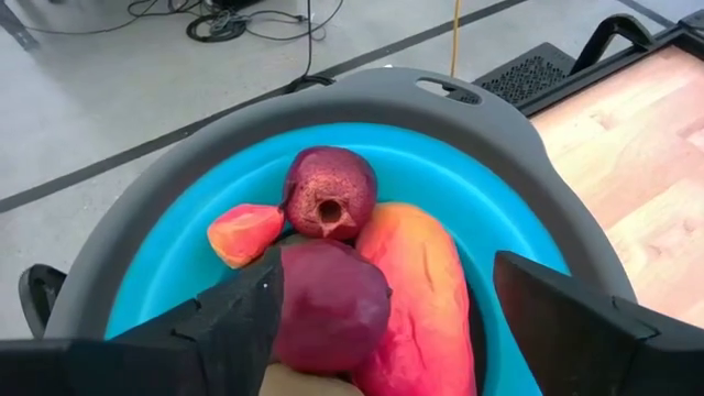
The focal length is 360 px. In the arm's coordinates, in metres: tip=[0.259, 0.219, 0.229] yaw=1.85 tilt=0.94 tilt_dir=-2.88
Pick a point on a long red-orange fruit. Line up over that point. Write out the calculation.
Long red-orange fruit: pixel (416, 287)
Where the gripper would land: (383, 283)
Error right in the picture ≈ 0.016 m
Error up in the picture ≈ 0.007 m
Picture right, in the arm's axes = (cos(yaw), sin(yaw)) = (cos(1.85), sin(1.85)) = (-0.276, 0.961)
Picture up, in the arm's axes = (-sin(yaw), cos(yaw)) = (-0.961, -0.276)
Move = error right * picture right + error up * picture up = 0.016 * (-0.276, 0.961) + 0.007 * (-0.961, -0.276) = (-0.011, 0.013) m
New position = tip + move = (0.259, 0.219) + (-0.011, 0.013) = (0.248, 0.232) m
Distance to move = sqrt((-0.011)^2 + 0.013^2) = 0.017 m
Lined up to begin with (within 0.02 m)? 0.017 < 0.02, so yes
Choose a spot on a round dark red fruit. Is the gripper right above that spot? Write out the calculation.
Round dark red fruit: pixel (329, 308)
Where the gripper would land: (383, 283)
Error right in the picture ≈ -0.018 m
Error up in the picture ≈ -0.009 m
Picture right, in the arm's axes = (cos(yaw), sin(yaw)) = (cos(1.85), sin(1.85)) = (-0.276, 0.961)
Picture up, in the arm's axes = (-sin(yaw), cos(yaw)) = (-0.961, -0.276)
Move = error right * picture right + error up * picture up = -0.018 * (-0.276, 0.961) + (-0.009) * (-0.961, -0.276) = (0.014, -0.015) m
New position = tip + move = (0.259, 0.219) + (0.014, -0.015) = (0.273, 0.204) m
Distance to move = sqrt(0.014^2 + (-0.015)^2) = 0.021 m
Lined up (within 0.02 m)? 0.021 >= 0.02, so no
